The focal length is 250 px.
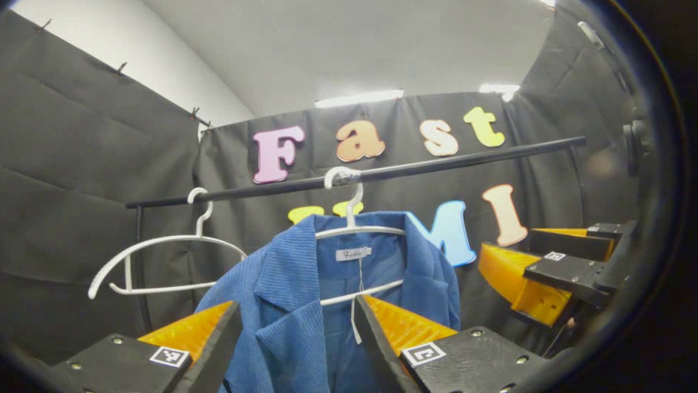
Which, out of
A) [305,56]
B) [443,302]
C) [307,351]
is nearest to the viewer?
[307,351]

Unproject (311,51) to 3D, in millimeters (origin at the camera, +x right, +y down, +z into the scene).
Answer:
(-302, -1665, 2014)

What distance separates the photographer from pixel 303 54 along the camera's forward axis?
2038mm

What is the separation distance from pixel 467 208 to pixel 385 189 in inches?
14.44

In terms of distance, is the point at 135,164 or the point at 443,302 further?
the point at 135,164

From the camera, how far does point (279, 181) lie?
107.3 cm

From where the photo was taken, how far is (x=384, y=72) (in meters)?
2.367

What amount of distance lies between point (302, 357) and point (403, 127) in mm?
1093

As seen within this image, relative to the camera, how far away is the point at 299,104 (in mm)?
2863

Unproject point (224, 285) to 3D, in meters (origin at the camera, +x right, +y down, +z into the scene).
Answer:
(-0.118, 0.106, 0.203)

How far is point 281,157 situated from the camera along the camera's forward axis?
1111 millimetres

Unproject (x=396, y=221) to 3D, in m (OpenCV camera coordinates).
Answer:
(0.071, 0.042, 0.350)

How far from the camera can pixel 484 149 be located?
3.055ft

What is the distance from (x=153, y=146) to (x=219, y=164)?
370mm

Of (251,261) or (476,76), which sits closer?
(251,261)

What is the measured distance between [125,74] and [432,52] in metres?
2.637

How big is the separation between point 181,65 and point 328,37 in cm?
142.3

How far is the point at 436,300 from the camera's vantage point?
31.0 cm

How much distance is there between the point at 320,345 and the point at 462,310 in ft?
2.575

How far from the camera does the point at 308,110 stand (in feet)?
3.958

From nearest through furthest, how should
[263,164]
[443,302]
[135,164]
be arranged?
1. [443,302]
2. [135,164]
3. [263,164]

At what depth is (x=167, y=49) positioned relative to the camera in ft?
3.884

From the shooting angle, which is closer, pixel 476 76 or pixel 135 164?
pixel 135 164
